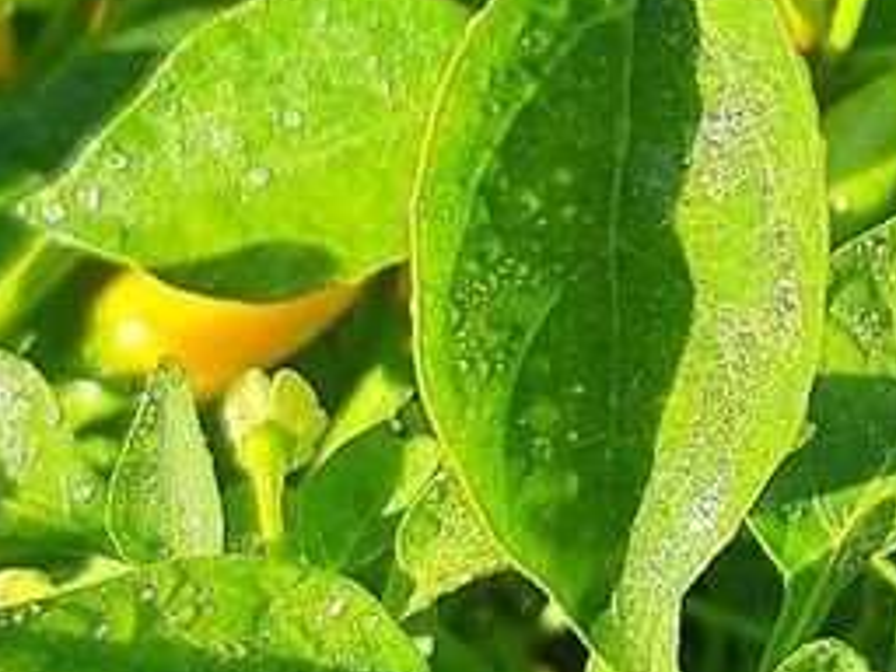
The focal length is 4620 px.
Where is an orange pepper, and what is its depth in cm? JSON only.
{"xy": [204, 330], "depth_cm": 50.3}
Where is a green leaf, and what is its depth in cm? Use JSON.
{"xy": [617, 250], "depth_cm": 39.2}
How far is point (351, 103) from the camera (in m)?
0.432
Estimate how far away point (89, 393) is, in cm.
50.5
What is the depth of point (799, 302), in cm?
38.7
